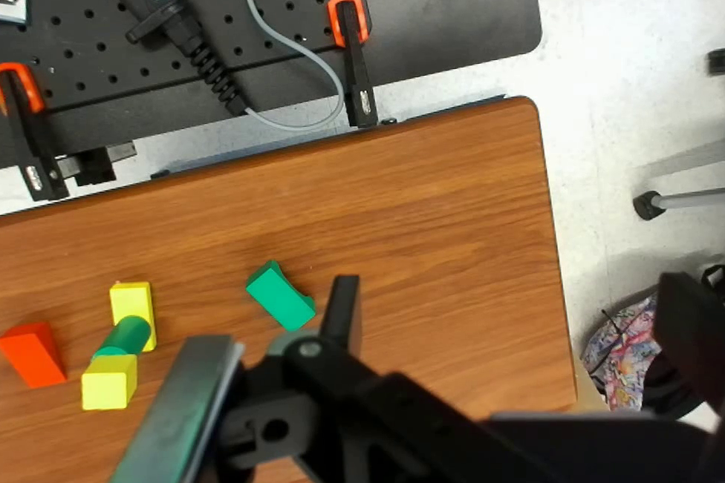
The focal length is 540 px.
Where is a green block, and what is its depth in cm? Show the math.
Pixel: (291, 308)
Opposite edges: (256, 271), (306, 321)
Apparent size = sqrt((306 - 256)**2 + (321 - 271)**2) = 71 px
Physical size ~ 6.2 cm
Distance = focal length * physical size / apparent size = 540 * 6.2 / 71 = 47.2 cm
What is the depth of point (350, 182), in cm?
49.3
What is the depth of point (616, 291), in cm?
141.2
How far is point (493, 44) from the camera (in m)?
0.494
